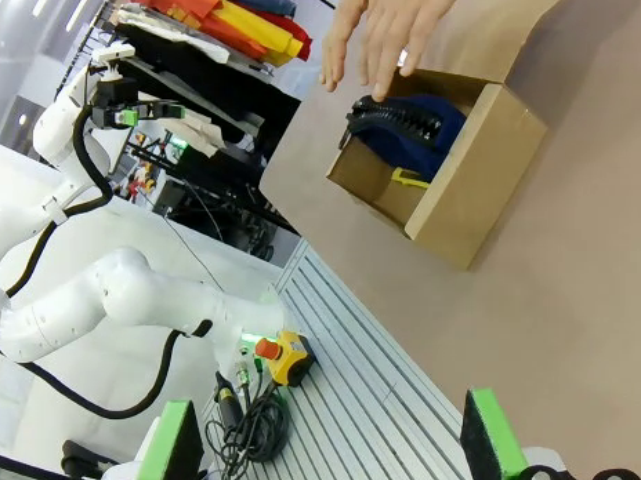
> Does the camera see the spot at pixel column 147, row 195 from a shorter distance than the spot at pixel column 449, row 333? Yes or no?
no
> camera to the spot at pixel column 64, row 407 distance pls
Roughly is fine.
approx. 2.12 m
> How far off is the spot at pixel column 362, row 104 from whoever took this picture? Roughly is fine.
approx. 0.56 m
